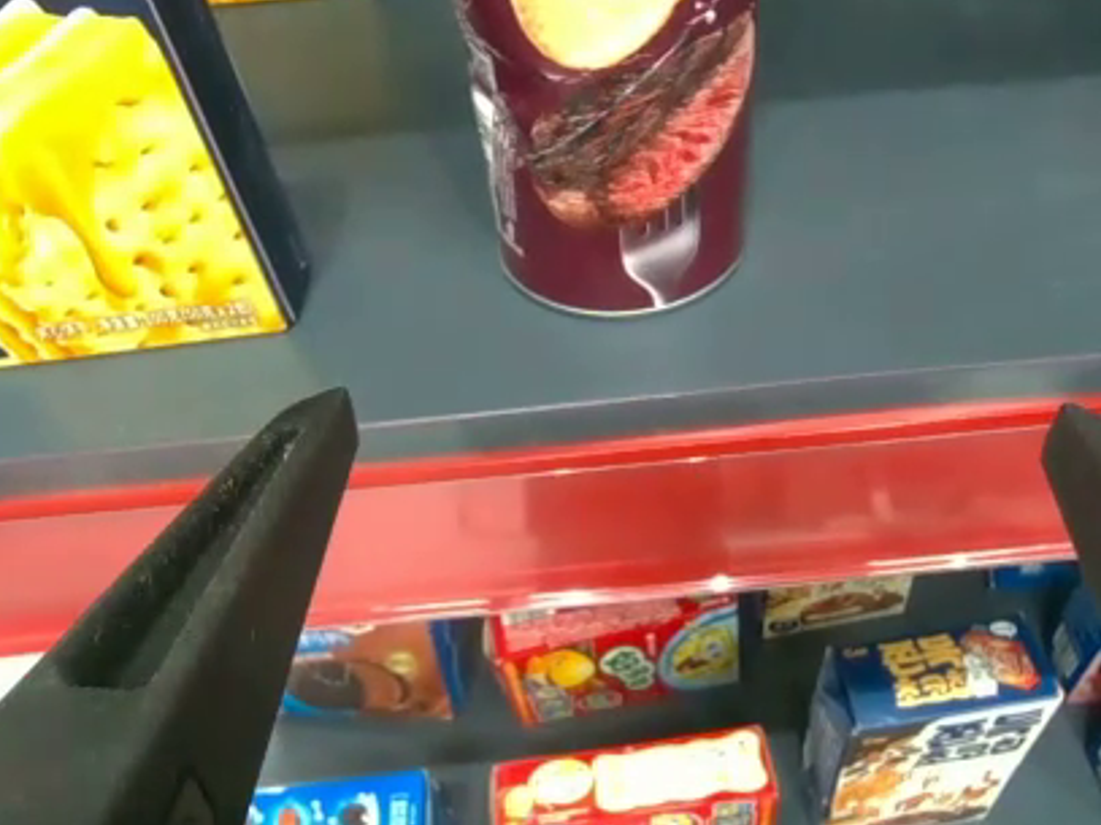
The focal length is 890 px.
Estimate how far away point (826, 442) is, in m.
0.20
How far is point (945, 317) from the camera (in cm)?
21.1
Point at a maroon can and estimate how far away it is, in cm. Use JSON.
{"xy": [607, 144], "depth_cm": 18.4}
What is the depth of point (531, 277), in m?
0.22
